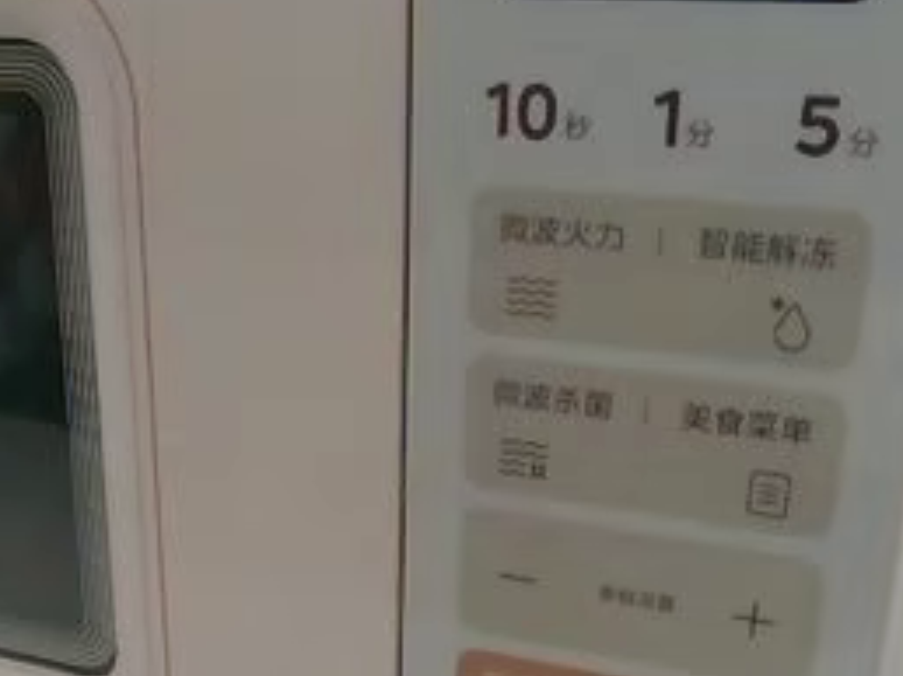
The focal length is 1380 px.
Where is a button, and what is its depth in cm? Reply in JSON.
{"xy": [708, 611], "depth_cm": 21.6}
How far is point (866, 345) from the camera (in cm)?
19.2
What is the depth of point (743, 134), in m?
0.19
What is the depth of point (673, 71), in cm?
18.9
